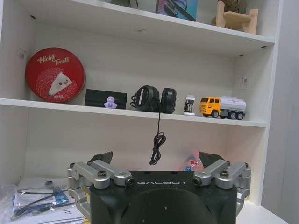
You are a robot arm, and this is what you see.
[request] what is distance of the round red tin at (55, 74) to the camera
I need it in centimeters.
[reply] 71.0 cm
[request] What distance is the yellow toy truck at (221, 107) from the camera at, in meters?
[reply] 0.769 m
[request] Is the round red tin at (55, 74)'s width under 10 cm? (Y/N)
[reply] N
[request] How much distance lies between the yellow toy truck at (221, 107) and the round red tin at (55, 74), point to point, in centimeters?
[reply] 68.5 cm
